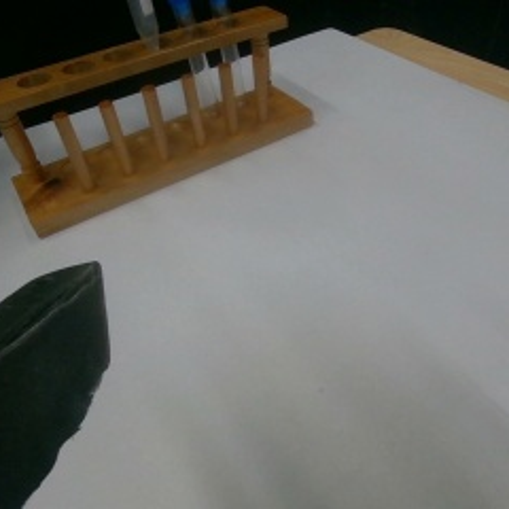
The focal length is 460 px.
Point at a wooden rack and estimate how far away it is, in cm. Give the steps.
Position in the image: (71, 189)
Opposite edges: (120, 45), (162, 186)
Apparent size = √((162 - 120)² + (186 - 45)²) = 147 px
Actual size ≈ 10.5 cm
Distance from the camera = focal length · actual size / apparent size = 460 · 10.5 / 147 = 32.9 cm
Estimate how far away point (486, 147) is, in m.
0.37
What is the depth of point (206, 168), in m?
0.37
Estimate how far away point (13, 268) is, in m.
0.30
